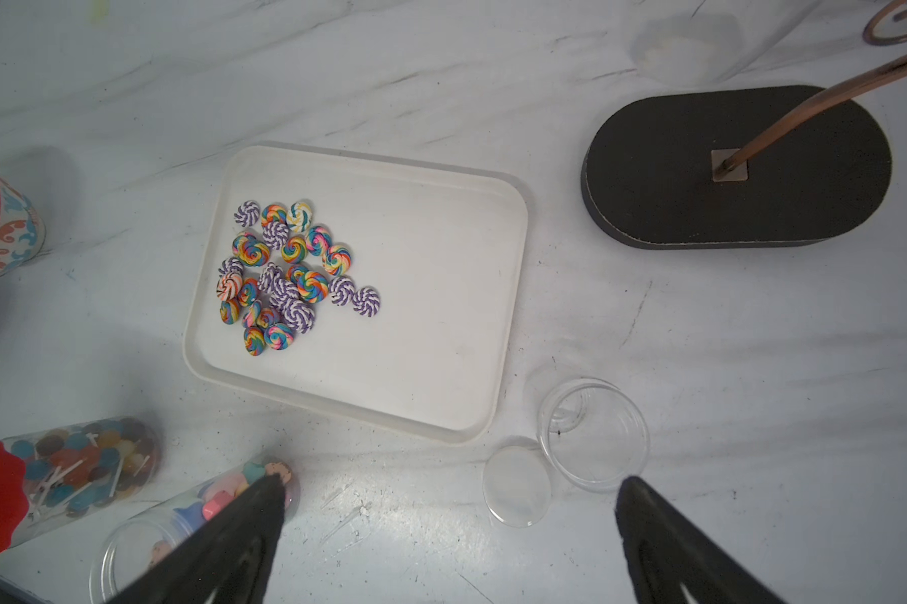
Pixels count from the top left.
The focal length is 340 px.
Would the candies at (287, 272) sit on the left once the photo is rotated through 180 degrees?
=> no
After the wrist spins the camera 360 degrees about its viewing axis, where does the candies at (287, 272) appear, left or right?
=> left
